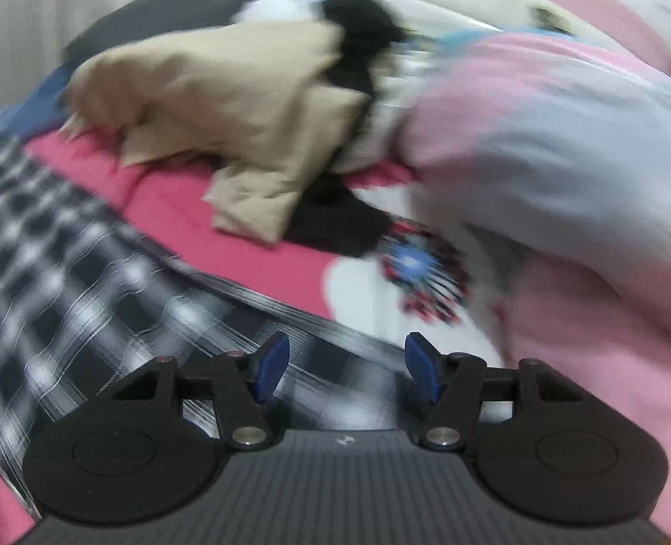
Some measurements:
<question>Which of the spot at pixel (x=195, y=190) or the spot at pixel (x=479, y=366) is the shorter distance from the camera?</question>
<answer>spot at pixel (x=479, y=366)</answer>
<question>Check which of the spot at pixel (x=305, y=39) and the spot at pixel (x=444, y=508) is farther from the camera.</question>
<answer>spot at pixel (x=305, y=39)</answer>
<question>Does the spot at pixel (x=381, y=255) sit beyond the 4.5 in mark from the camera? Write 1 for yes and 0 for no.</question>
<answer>1</answer>
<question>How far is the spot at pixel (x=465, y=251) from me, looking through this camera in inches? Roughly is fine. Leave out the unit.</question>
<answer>11</answer>
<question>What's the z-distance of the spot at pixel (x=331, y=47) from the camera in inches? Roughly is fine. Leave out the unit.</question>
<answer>11</answer>
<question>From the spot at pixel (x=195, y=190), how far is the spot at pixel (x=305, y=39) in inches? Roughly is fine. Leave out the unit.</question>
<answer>7</answer>
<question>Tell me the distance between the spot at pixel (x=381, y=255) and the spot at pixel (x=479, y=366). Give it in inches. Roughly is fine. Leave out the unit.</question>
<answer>7</answer>
